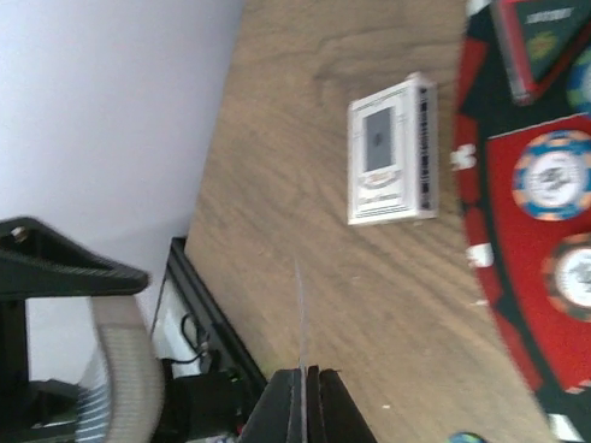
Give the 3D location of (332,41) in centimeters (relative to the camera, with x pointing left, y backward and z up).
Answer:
(-3.2, -40.6, 15.5)

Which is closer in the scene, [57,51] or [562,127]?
[562,127]

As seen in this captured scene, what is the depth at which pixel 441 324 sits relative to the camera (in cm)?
28.8

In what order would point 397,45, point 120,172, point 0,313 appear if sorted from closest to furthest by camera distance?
point 0,313 → point 397,45 → point 120,172

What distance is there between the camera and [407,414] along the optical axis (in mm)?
305

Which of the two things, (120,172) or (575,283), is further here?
(120,172)

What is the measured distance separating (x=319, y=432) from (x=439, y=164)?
25.4 centimetres

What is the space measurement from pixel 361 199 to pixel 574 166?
141 mm

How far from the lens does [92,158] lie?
2.000ft

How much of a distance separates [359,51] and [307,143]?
9.3 centimetres

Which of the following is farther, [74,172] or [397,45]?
[74,172]

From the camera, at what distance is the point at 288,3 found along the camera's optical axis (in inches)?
18.76

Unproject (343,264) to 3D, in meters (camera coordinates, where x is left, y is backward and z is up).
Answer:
(-0.038, -0.371, -0.034)

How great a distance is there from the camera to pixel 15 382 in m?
0.218

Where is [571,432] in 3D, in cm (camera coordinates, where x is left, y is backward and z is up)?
(-13.0, -21.7, -9.9)

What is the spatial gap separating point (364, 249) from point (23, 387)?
231 mm

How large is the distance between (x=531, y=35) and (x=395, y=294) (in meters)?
0.176

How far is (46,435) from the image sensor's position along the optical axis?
19.1cm

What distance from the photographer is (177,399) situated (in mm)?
440

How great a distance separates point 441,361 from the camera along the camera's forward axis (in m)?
0.286

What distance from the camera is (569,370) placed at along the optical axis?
220mm

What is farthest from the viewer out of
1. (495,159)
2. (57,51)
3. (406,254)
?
(57,51)

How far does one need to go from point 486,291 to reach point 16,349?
0.795 ft
